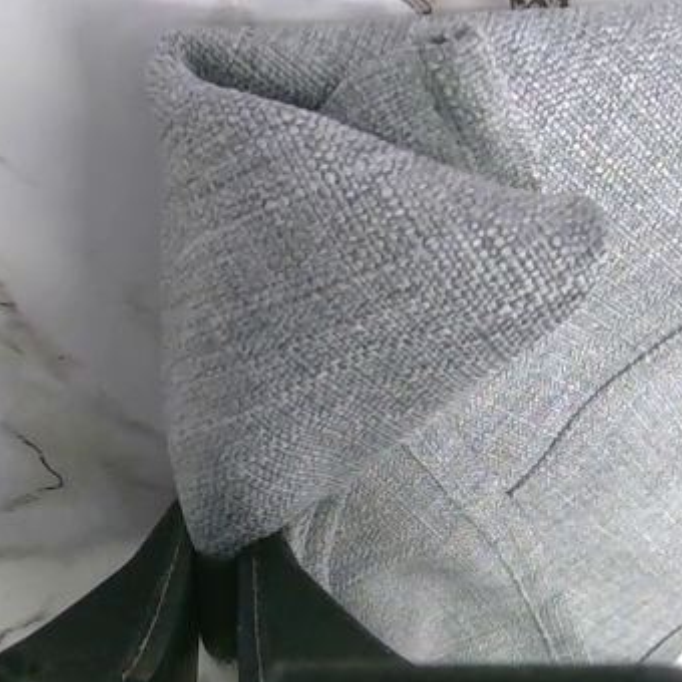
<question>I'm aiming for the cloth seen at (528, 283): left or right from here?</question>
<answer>Right, judging by the image.</answer>
